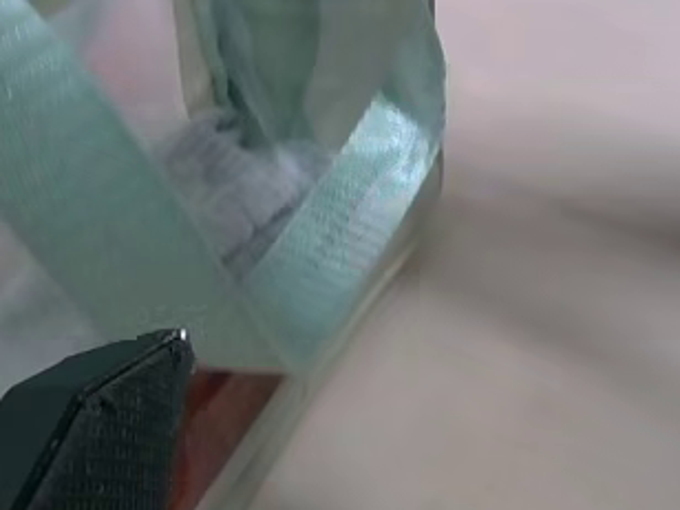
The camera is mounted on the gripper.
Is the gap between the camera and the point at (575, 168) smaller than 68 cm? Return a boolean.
True
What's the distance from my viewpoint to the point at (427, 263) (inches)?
12.2 in
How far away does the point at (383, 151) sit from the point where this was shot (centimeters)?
25.4 cm
